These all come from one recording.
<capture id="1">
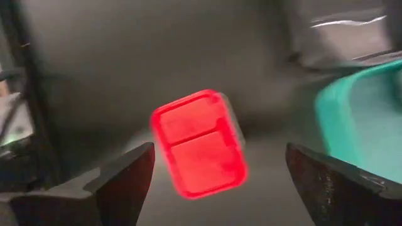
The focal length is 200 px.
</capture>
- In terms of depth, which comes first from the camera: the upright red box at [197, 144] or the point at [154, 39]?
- the upright red box at [197, 144]
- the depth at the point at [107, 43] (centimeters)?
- 22.3 centimetres
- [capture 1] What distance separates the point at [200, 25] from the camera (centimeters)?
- 20.4 centimetres
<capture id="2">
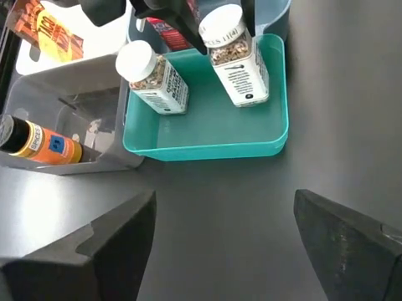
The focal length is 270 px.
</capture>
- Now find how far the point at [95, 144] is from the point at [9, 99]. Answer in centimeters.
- 13.7 centimetres
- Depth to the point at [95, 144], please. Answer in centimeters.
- 41.7 centimetres
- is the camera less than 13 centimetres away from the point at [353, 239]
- yes
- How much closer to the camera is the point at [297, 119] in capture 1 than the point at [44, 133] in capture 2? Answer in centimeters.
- 16.1 centimetres
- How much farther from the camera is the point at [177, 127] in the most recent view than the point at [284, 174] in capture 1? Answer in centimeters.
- 17.1 centimetres
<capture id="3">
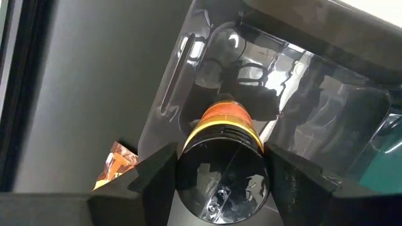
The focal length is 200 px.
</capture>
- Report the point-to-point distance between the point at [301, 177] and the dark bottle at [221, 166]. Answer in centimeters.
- 3.3 centimetres
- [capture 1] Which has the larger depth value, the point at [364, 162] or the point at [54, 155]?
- the point at [54, 155]
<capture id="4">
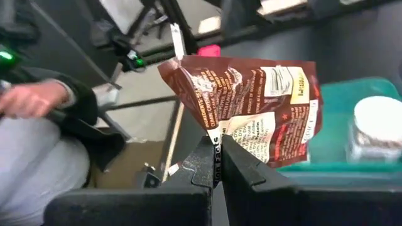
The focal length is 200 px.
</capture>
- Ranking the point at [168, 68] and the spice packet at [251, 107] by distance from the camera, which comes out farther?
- the spice packet at [251, 107]
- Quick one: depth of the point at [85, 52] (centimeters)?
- 230.6 centimetres
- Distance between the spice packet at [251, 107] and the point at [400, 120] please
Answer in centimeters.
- 18.3 centimetres
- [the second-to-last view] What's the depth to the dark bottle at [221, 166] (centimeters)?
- 9.0 centimetres
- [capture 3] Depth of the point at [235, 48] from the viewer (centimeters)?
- 18.8 centimetres
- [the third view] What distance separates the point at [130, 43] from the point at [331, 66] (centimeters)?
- 19.1 centimetres
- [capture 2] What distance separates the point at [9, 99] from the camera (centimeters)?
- 39.4 centimetres
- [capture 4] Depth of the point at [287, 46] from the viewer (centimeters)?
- 48.2 centimetres
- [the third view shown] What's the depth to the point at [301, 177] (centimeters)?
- 7.0 centimetres
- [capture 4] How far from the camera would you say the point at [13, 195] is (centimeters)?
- 50.0 centimetres
